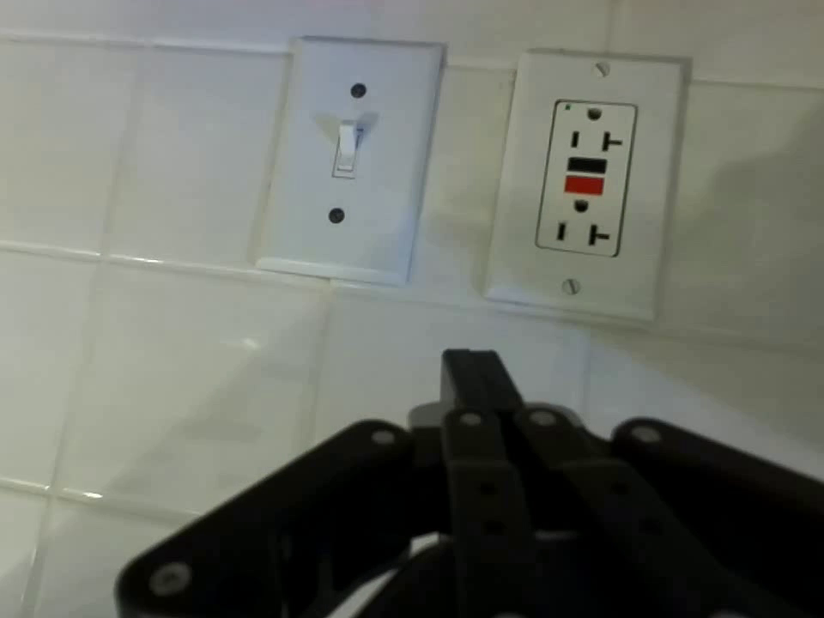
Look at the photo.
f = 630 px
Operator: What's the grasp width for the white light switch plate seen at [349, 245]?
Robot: approx. 6.9 cm
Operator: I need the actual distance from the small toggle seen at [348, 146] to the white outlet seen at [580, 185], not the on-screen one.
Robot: approx. 10.2 cm
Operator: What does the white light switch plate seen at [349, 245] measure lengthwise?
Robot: approx. 11.3 cm
